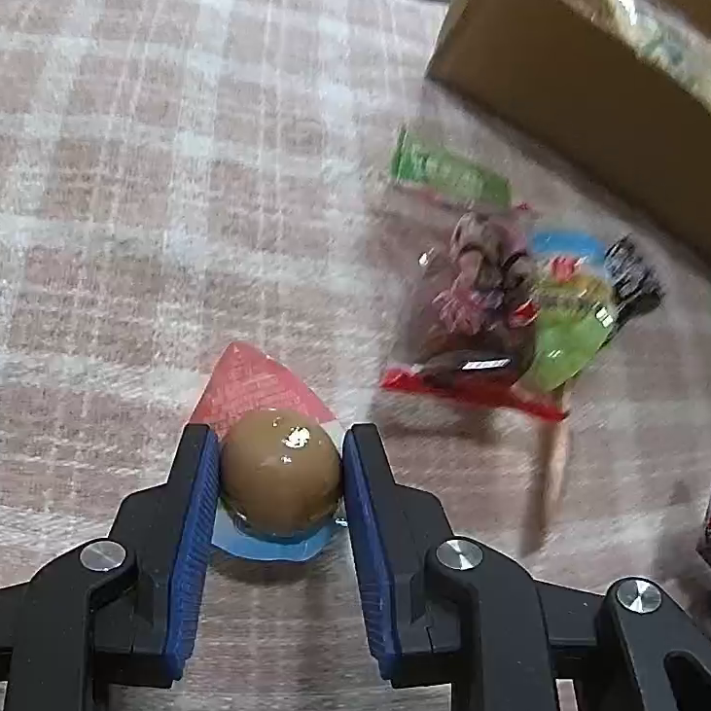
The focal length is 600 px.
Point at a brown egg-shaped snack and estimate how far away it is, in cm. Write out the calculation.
Pixel: (278, 455)
Edges: (280, 410), (280, 536)
Span in pixels = 536 - 410 = 126 px
Real span ≈ 2.6 cm
Depth = focal length × real span / span in pixels = 600 × 2.6 / 126 = 12.4 cm
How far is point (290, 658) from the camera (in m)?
0.119
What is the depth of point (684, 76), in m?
0.213
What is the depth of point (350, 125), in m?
0.202
